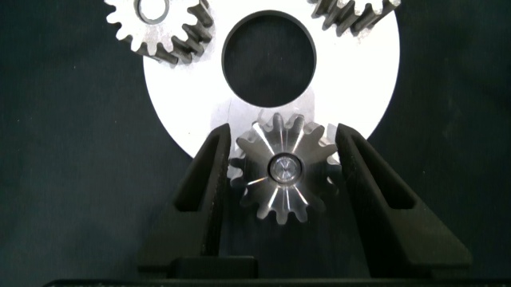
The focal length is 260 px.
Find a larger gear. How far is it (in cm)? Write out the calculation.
Pixel: (284, 177)
Opposite edges: (281, 223), (287, 123)
Size in the image = sqrt((287 - 281)^2 + (223 - 123)^2) = 100 px
Real size ≈ 4.3 cm
Depth = focal length * real size / size in the image = 260 * 4.3 / 100 = 11.2 cm
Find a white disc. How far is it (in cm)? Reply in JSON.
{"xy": [184, 88], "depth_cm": 14.1}
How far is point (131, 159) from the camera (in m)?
0.154
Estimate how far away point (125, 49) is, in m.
0.145
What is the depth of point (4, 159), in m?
0.158
